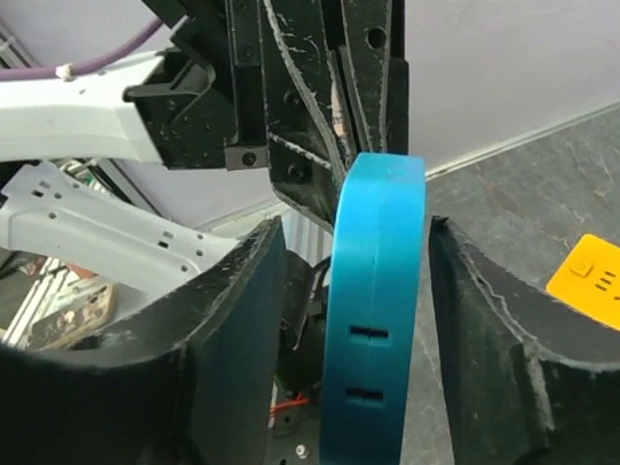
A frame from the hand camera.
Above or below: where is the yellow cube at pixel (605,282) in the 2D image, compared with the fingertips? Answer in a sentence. The yellow cube at pixel (605,282) appears below the fingertips in the 2D image.
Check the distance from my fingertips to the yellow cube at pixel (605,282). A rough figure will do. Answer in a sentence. The straight-line distance between the gripper tips and the yellow cube at pixel (605,282) is 31 cm.
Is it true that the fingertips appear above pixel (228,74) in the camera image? No.
